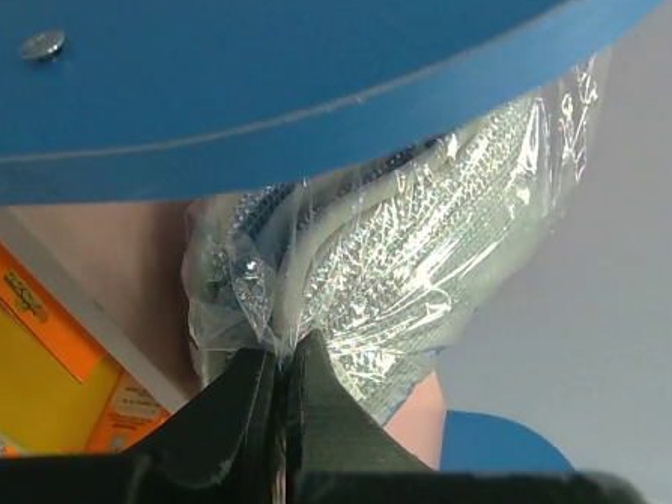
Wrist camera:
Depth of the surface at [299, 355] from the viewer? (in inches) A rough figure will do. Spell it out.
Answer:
five inches
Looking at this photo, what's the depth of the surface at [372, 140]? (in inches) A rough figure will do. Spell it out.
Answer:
four inches
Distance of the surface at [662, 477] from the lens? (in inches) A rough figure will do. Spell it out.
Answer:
thirty-six inches
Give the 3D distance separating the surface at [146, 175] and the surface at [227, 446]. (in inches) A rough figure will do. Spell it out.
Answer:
two inches
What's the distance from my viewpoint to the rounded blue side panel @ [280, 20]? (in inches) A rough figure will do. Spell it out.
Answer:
four inches
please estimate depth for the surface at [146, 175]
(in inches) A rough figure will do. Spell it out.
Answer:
four inches
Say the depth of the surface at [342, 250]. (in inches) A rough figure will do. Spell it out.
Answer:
five inches
